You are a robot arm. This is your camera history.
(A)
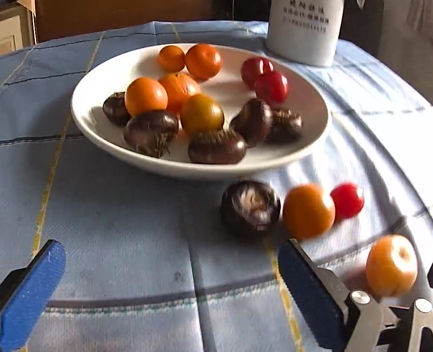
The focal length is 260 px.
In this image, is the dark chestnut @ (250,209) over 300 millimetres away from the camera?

No.

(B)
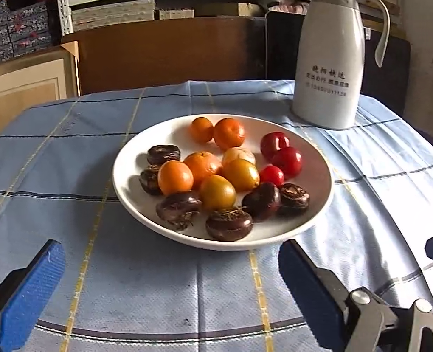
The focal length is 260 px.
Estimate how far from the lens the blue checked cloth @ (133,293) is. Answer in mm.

It's 198 millimetres away.

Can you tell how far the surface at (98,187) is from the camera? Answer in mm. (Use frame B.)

Its depth is about 305 millimetres.

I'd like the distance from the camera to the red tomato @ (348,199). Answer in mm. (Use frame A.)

About 178 millimetres.

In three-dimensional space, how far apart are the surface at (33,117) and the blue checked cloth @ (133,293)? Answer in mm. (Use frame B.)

I get 499 millimetres.

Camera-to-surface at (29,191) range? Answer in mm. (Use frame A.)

The depth is 173 millimetres.

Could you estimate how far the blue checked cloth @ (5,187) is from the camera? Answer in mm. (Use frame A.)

170 millimetres, roughly.

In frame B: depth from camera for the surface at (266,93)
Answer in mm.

The depth is 589 millimetres.

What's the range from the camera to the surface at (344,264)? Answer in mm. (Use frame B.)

230 millimetres.

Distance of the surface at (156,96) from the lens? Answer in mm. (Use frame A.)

Close to 192 millimetres.

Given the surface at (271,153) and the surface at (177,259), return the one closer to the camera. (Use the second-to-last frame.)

Looks like the surface at (177,259).

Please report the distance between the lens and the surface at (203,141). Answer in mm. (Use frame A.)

Maybe 181 millimetres.

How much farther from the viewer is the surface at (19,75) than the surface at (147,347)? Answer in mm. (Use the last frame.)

Approximately 736 millimetres.

